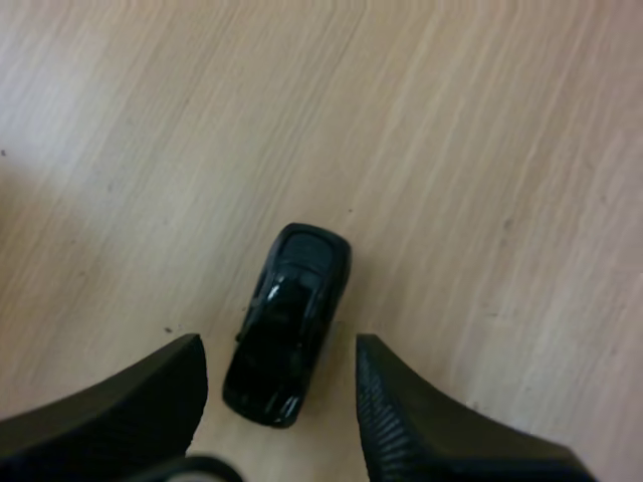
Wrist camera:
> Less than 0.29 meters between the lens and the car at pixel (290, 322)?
yep
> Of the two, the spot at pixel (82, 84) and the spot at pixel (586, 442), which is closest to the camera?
The spot at pixel (586, 442) is nearer the lens.
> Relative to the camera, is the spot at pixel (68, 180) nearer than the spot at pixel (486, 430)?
nope
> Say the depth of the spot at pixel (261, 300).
Close to 0.128 meters.
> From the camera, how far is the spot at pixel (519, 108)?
Close to 0.148 meters.
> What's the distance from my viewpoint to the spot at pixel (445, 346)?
0.139 meters.
